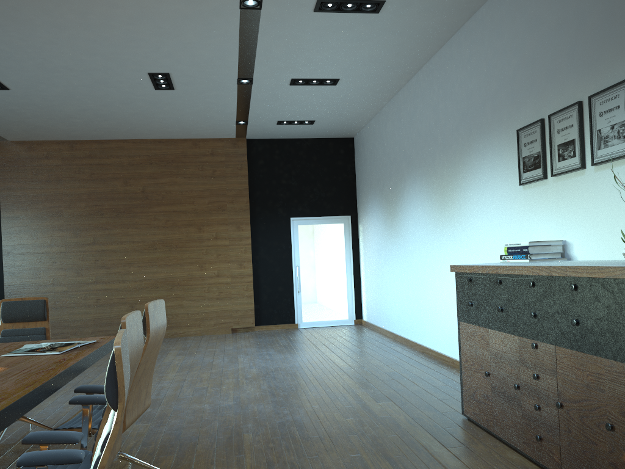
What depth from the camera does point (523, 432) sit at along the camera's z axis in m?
3.45

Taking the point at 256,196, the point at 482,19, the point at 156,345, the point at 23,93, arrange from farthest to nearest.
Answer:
the point at 256,196, the point at 23,93, the point at 482,19, the point at 156,345

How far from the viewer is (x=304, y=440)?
3.99 metres

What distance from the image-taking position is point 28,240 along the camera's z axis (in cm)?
974

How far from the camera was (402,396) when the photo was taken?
16.8 ft

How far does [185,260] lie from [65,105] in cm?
346

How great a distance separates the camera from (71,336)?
983 cm

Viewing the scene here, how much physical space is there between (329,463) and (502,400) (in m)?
1.25

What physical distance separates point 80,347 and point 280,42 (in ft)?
12.7

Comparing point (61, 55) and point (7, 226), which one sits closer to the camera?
point (61, 55)

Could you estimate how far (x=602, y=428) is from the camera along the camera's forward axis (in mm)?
2699

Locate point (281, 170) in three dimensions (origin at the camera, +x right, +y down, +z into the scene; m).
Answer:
(-0.61, -1.73, 10.52)

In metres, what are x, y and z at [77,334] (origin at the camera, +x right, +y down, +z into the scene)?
(-4.27, 1.36, 9.85)

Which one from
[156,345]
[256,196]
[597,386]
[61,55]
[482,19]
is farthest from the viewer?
[256,196]

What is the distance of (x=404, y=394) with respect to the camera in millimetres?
5164

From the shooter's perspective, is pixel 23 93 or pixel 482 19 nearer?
pixel 482 19

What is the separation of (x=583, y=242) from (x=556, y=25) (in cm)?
167

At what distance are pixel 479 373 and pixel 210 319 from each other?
694 centimetres

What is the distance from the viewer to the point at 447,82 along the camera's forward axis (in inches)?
243

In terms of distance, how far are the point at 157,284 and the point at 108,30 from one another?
18.0 ft

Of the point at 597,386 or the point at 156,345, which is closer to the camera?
the point at 597,386

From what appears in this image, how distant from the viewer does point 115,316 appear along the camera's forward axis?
995 cm

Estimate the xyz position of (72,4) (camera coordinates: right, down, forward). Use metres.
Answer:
(-2.15, -2.28, 4.84)
